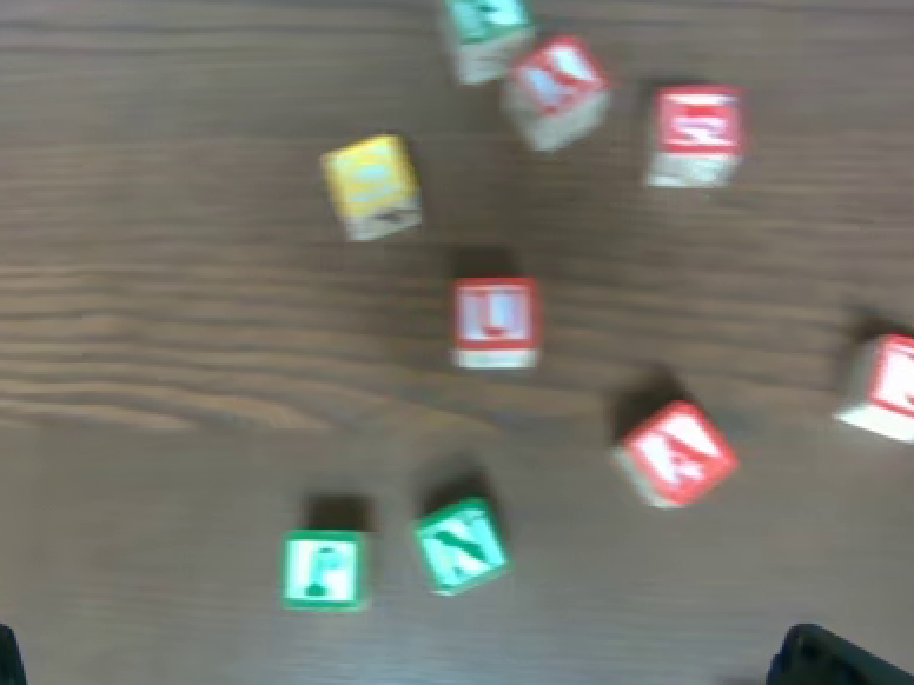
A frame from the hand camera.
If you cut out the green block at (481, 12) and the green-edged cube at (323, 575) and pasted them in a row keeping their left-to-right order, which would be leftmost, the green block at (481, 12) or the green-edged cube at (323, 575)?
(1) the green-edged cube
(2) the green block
(1)
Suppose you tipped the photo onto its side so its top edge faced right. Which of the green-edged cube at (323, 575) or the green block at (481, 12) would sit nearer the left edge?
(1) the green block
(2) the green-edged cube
(2)
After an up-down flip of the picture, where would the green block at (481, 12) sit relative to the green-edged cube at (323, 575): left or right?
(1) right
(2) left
(1)
